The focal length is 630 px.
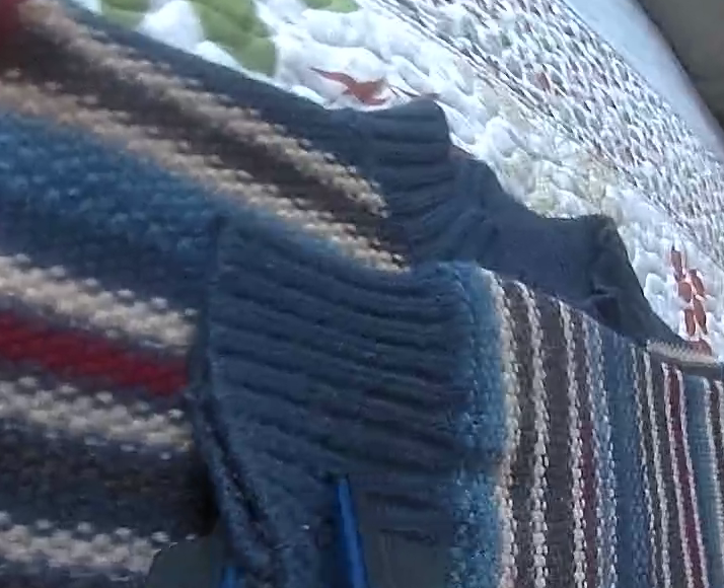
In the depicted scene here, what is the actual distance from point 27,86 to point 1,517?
0.086m

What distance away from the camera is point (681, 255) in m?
0.411

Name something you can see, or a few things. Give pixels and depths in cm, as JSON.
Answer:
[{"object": "dark blue ribbed cuff", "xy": [333, 373], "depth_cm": 13.9}]

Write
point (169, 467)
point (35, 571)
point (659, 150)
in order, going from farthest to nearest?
point (659, 150) > point (169, 467) > point (35, 571)

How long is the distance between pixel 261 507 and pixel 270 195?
0.077m

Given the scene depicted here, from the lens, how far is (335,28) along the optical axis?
219 millimetres

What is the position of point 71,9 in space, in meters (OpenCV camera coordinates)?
(-0.063, -0.065, 0.118)

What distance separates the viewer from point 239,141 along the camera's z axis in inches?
5.85

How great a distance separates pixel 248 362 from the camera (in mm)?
128

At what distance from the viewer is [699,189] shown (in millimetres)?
484

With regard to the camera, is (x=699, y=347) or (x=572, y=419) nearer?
(x=572, y=419)

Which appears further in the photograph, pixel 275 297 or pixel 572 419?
pixel 572 419

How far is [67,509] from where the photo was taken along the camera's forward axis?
9.4cm

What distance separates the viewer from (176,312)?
0.402ft

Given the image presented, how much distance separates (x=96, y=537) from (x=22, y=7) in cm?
11.0

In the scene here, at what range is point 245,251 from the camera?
0.138 metres

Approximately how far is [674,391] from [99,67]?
0.951 ft

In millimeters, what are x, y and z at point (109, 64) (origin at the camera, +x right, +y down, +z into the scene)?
(-56, -53, 125)
